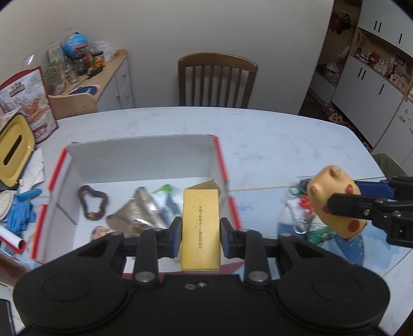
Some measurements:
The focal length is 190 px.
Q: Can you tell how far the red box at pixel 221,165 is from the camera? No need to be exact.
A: About 11 inches from the camera.
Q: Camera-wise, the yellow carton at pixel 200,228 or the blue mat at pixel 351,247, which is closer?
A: Looks like the yellow carton.
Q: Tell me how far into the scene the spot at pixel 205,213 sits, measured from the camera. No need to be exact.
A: I'd say 6 inches.
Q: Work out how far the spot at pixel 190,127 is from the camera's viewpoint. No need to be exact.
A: 20 inches, roughly.
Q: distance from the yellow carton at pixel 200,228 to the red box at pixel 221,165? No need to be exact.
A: Around 6 inches.
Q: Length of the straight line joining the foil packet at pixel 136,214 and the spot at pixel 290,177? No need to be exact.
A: Straight line: 13 inches.
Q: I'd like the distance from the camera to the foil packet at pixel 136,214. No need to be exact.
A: 11 inches, roughly.
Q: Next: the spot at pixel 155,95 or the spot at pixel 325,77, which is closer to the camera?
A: I'd say the spot at pixel 155,95.
